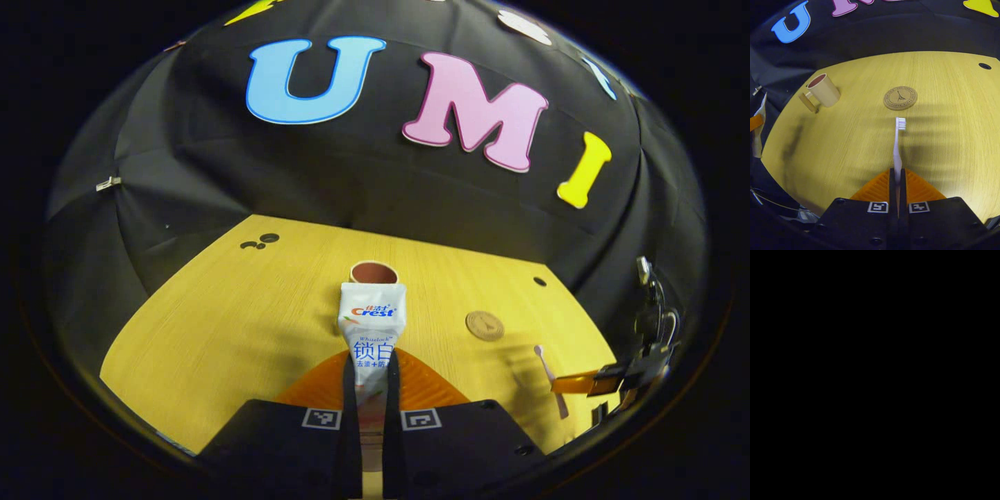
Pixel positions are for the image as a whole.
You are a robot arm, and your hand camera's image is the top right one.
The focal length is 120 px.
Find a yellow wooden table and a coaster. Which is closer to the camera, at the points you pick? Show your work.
Yellow wooden table: pixel (971, 130), depth ≈ 23.0 cm
Coaster: pixel (900, 98), depth ≈ 33.0 cm
Depths: 23.0 < 33.0
Closer to the camera: yellow wooden table
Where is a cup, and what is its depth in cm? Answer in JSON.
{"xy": [823, 90], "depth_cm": 31.4}
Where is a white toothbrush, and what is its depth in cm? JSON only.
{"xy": [897, 161], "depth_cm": 14.8}
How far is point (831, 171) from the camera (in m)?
0.242
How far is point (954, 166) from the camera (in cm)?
19.7
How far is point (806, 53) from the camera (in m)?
0.460
